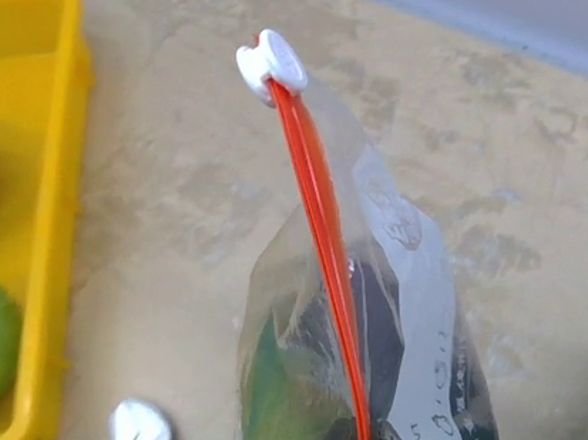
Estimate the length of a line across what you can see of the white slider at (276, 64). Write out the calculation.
Real size: about 1.2 cm
Edges: (249, 86), (294, 52)
Apparent size = sqrt((294 - 249)^2 + (86 - 52)^2) = 56 px
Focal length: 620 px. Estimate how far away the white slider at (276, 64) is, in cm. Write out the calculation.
Depth = focal length * real size / apparent size = 620 * 1.2 / 56 = 13.3 cm
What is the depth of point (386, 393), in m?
0.143
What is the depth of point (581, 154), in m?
0.500
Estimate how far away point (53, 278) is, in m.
0.422
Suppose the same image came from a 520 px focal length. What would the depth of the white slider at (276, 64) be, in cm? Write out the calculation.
Depth = focal length * real size / apparent size = 520 * 1.2 / 56 = 11.1 cm
